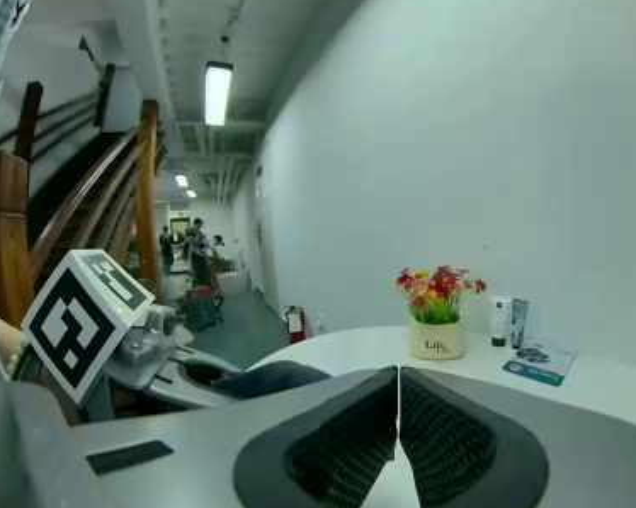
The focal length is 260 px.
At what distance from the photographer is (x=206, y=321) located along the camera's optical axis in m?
3.100

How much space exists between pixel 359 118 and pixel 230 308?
3389 mm

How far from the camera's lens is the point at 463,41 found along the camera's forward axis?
1.671 ft

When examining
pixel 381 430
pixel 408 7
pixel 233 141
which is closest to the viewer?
pixel 381 430

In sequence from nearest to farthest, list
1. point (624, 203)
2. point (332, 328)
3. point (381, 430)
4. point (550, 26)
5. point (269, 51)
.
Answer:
point (381, 430) < point (624, 203) < point (550, 26) < point (332, 328) < point (269, 51)

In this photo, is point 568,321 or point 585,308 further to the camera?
point 568,321

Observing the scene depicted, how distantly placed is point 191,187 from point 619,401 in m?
5.155

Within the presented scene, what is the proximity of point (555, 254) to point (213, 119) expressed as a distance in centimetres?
320.3

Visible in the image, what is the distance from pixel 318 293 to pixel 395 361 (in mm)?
1221

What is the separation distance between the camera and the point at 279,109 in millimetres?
2468

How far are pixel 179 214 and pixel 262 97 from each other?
2.496 meters

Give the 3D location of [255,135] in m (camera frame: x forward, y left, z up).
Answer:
(3.839, 1.009, 1.777)

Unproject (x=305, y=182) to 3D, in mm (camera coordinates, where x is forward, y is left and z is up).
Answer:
(1790, 100, 491)

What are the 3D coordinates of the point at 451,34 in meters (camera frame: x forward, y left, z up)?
(0.542, -0.343, 0.657)

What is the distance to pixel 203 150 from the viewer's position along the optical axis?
4.106 m

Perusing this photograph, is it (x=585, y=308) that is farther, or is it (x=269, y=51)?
(x=269, y=51)

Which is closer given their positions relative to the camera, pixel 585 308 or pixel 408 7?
pixel 585 308

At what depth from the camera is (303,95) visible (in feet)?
5.907

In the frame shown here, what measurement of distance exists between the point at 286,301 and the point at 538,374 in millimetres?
2403

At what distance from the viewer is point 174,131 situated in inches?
132.43

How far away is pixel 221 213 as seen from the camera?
4.605 meters

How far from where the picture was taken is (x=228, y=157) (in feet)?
13.636

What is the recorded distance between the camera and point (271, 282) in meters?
3.290
